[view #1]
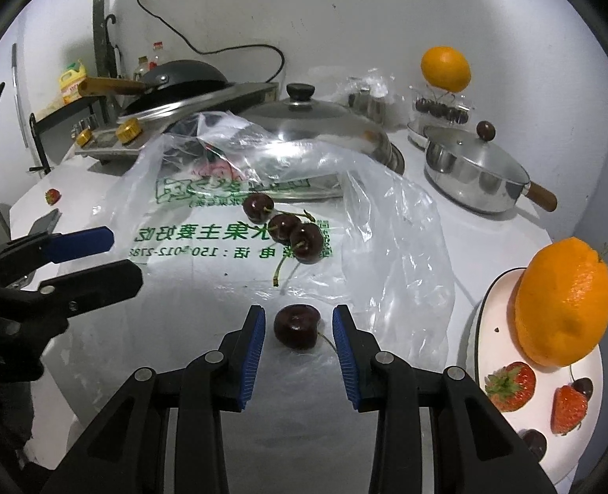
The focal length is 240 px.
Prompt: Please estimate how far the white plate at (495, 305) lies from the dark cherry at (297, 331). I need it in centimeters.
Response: about 15.4cm

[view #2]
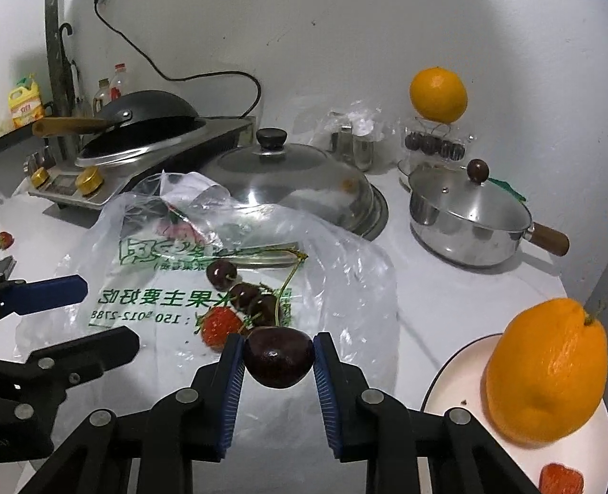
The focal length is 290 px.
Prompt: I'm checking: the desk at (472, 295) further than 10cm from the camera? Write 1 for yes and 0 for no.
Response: 1

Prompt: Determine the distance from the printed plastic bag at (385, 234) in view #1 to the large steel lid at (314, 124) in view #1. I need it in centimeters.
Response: about 19.8cm

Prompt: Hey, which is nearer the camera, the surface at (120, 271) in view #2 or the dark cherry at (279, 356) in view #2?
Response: the dark cherry at (279, 356) in view #2

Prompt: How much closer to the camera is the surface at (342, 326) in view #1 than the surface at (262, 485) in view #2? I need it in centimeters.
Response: 2.6cm

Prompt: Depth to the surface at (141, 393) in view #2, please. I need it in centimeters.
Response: about 17.1cm

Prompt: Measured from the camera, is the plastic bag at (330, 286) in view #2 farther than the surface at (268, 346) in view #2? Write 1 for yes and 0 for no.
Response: 1

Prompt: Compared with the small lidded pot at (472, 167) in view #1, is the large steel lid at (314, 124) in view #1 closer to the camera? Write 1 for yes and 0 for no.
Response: 0

